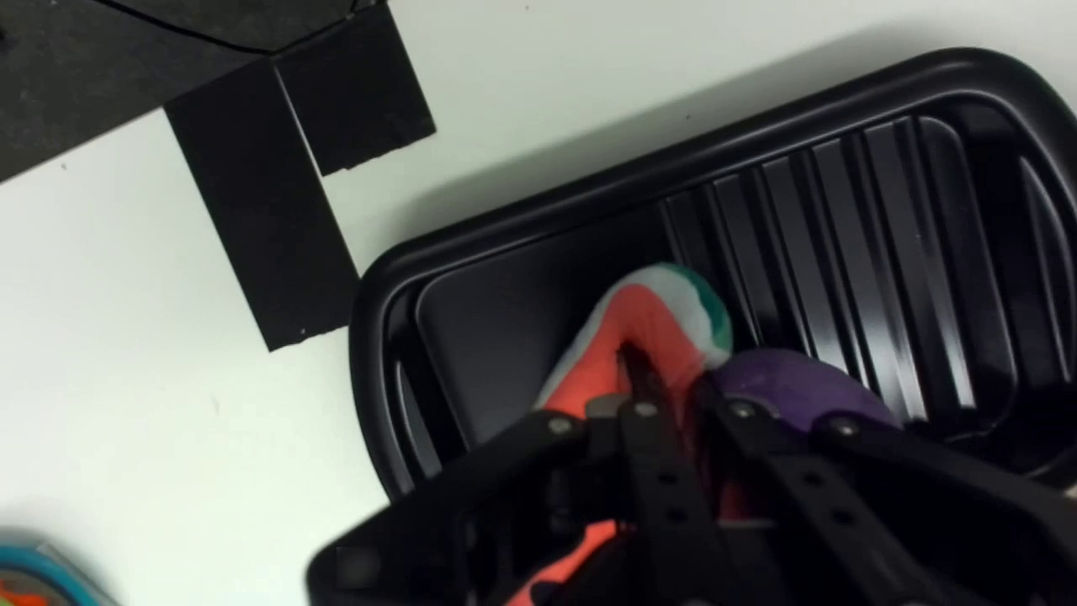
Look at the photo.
In this image, the depth of the black tray is roughly 22.0 cm.
The black tape @ (233,124) lies at roughly 24.8 cm from the camera.
The segment joining the black tray @ (865,211) and the black tape @ (233,124) has a length of 24.4 cm.
